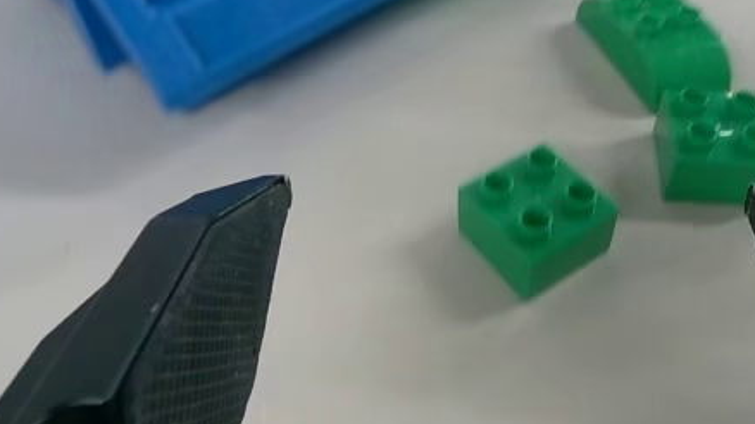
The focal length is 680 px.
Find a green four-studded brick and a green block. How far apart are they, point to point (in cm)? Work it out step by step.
Green four-studded brick: pixel (719, 149), depth ~ 20.2 cm
Green block: pixel (535, 218), depth ~ 18.1 cm
Difference in the image plane ~ 6.0 cm
Depth difference = 20.2 - 18.1 = 2.1 cm
Straight-line distance = sqrt(difference in the image plane**2 + depth difference**2) = sqrt(6.0**2 + 2.1**2) = 6.4 cm
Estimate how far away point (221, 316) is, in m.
0.075
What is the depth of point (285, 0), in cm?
22.6
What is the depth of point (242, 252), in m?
0.082
